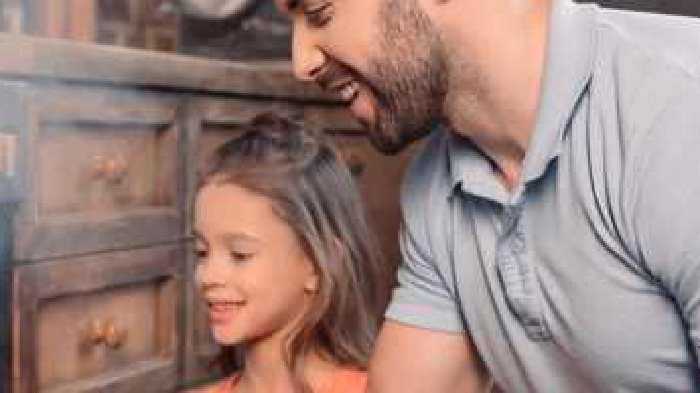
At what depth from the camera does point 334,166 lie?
1.83 metres

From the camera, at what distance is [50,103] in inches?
58.4

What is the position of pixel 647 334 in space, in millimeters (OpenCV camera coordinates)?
(269, 127, 1213)

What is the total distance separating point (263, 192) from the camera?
5.69 feet

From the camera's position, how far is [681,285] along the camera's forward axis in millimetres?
1158

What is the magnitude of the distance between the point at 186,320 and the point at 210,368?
0.12 metres

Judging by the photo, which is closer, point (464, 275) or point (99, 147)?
point (464, 275)

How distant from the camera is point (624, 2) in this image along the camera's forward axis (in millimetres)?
2945

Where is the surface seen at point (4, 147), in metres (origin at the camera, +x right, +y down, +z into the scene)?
(-0.37, -0.05, 1.37)

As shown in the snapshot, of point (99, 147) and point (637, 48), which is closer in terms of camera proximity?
point (637, 48)

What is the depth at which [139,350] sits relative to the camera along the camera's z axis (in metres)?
1.79

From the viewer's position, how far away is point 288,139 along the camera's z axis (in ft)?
5.90

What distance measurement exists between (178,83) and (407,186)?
0.45 metres

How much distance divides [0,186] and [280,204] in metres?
0.46

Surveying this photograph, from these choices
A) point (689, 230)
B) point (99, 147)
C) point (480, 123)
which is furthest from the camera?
point (99, 147)

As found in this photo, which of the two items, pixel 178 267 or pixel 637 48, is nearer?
pixel 637 48

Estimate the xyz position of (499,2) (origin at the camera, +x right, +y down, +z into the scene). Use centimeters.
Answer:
(15, -19, 132)

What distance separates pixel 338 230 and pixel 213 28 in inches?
47.2

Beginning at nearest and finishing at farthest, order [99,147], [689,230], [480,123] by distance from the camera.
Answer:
[689,230] < [480,123] < [99,147]

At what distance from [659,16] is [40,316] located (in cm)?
77

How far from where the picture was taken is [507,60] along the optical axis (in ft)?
4.28

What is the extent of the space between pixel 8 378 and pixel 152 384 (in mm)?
393

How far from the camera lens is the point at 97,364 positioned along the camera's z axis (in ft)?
5.49
